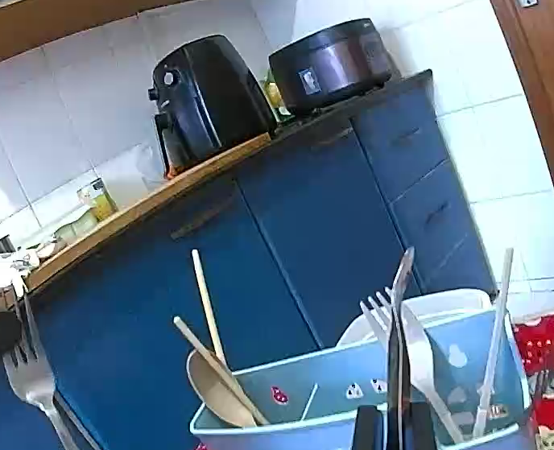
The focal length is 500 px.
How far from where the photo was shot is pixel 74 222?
1066 millimetres

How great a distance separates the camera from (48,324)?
2.096ft

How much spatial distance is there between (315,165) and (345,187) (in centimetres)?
9.9

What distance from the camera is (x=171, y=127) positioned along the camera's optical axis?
3.713 feet

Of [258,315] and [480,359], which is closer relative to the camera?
[480,359]

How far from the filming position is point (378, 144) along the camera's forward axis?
3.901ft

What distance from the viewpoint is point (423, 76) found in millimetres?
1346

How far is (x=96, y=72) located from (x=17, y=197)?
0.404 meters

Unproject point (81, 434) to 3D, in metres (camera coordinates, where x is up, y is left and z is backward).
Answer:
(-0.288, 0.301, -0.640)

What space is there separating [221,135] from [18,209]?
1.730 feet

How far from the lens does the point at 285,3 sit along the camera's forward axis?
157.9 centimetres

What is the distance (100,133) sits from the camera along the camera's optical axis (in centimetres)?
125.7

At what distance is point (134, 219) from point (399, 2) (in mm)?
1039

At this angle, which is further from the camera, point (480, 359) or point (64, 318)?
point (64, 318)

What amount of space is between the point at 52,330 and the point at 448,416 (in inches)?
22.73

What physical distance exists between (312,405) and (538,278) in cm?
138.1

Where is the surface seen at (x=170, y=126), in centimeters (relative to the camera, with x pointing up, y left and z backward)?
(23.1, 25.5, -112.8)

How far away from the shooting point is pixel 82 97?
1234mm

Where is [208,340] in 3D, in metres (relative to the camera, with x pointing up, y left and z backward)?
(-0.189, 0.118, -0.809)

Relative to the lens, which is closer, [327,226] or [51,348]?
[51,348]

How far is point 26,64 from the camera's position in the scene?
1139mm

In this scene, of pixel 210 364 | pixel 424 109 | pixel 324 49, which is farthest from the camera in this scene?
pixel 424 109

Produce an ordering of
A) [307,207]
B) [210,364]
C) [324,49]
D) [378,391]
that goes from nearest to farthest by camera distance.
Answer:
[378,391] < [210,364] < [307,207] < [324,49]
